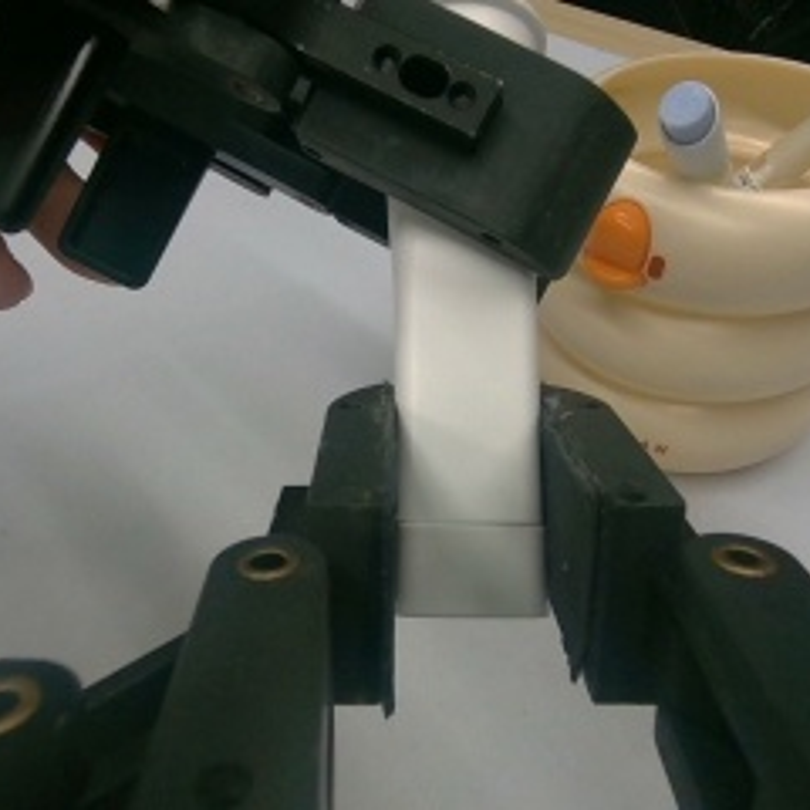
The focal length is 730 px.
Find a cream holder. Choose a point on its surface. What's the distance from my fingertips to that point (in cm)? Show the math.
Where the fingertips would meet: pixel (457, 459), depth ≈ 11.2 cm
Cream holder: pixel (713, 345), depth ≈ 18.6 cm
Ahead = object depth - fingertip depth = 18.6 - 11.2 = 7.4 cm
Right of the fingertips ≈ 7.1 cm
Down from the fingertips ≈ -2.3 cm
Straight-line distance = √(ahead² + right² + down²) = √(7.4² + 7.1² + (-2.3)²) = 10.5 cm
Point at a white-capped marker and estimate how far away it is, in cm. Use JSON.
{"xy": [693, 126], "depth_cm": 15.1}
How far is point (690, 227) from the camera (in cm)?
16.7
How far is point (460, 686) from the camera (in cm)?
19.1
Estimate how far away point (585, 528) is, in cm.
7.8
